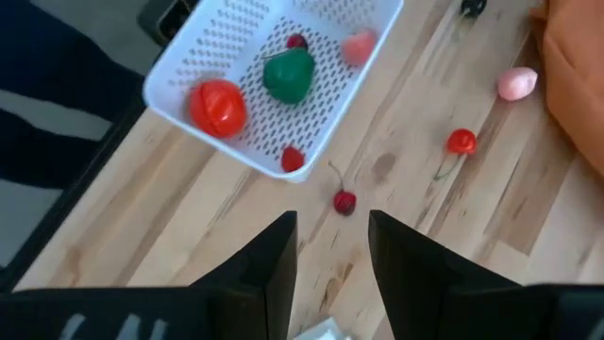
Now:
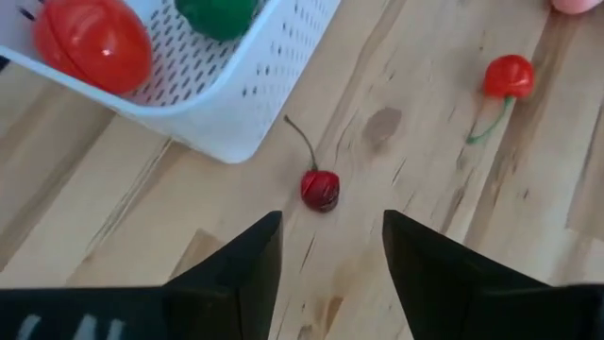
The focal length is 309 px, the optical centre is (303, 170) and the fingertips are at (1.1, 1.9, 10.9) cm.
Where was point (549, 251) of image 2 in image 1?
[472, 246]
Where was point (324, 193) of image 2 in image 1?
[347, 205]
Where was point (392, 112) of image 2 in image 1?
[390, 157]
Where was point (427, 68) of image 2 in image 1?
[415, 129]
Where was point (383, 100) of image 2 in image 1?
[386, 148]
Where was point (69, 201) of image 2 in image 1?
[193, 199]
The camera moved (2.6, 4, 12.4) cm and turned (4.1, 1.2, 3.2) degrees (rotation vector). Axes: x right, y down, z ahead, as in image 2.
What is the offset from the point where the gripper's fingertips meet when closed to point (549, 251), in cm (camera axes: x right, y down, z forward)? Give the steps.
Match in image 1: (472, 246)
Lens distortion: small
Corrected for the turn = (472, 246) rotated by (-4.1, -1.2, -3.2) degrees = (471, 259)
Disparity in x = 471 - 549 = -78 px
Pixels from centre = 471 - 303 = 168 px
Depth = (focal length · move right - pixels from centre · move ahead) / disparity = (309 · 2.6 - 168 · 12.4) / (-78) = (803.4 - 2083.2) / (-78) = -1279.8 / (-78) = 16.4 cm
Right of the camera ≈ 13.3 cm
Down from the camera ≈ 4.4 cm
Offset = (right, down, depth) - fingertips = (13.3, 4.4, 16.4) - (1.1, 1.9, 10.9) = (12.2, 2.5, 5.5) cm
Would closing now pinch that exact spot? no
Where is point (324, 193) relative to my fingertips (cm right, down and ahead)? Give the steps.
Match in image 1: (347, 205)
Lens distortion: small
Corrected for the turn = (347, 205) rotated by (-4.1, -1.2, -3.2) degrees = (343, 225)
Disparity in y = 225 - 193 = 32 px
Pixels from centre = 225 - 170 = 55 px
Depth = (focal length · move down - pixels from centre · move ahead) / disparity = (309 · 4 - 55 · 12.4) / 32 = (1236 - 682) / 32 = 554 / 32 = 17.3 cm
Right of the camera = (x - centre x) · depth / focal length = (324 - 303) · 17.3 / 309 = 1.2 cm
Down from the camera = (y - centre y) · depth / focal length = (193 - 170) · 17.3 / 309 = 1.3 cm
Offset = (right, down, depth) - fingertips = (1.2, 1.3, 17.3) - (1.1, 1.9, 10.9) = (0.1, -0.6, 6.4) cm
Would closing now pinch that exact spot? no
